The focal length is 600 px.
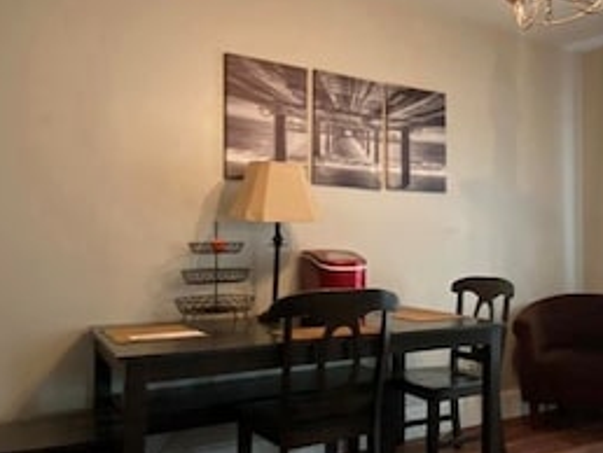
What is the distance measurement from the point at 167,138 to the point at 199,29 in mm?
550

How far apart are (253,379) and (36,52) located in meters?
1.63

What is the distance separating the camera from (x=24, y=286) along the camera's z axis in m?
2.78

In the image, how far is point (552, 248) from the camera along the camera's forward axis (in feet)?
12.5

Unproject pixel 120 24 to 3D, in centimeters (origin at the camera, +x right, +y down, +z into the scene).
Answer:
(-72, -87, 295)

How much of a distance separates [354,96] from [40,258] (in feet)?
5.33

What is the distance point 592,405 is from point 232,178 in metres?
2.29

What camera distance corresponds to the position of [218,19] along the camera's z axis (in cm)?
310

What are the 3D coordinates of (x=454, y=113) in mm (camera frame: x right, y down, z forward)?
(943, -684, 3545)

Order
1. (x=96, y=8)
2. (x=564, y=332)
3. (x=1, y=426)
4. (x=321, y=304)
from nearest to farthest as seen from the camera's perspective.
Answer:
(x=321, y=304), (x=1, y=426), (x=96, y=8), (x=564, y=332)

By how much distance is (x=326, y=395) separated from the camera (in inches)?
87.4

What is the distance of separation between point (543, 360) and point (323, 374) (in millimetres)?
1751

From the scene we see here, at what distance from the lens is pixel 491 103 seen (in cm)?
366

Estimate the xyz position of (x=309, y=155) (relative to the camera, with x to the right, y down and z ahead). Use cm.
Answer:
(8, -36, 320)

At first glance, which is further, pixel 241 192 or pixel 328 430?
pixel 241 192

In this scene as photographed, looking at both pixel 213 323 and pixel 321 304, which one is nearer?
pixel 321 304

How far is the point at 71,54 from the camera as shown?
9.43 ft

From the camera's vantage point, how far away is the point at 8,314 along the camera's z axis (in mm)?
2752

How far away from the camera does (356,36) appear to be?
11.0 feet

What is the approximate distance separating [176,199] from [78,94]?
569 millimetres

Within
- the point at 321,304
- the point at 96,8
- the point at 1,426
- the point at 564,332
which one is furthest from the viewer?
the point at 564,332

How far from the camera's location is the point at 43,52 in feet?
9.33

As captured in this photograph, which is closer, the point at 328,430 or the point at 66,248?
the point at 328,430
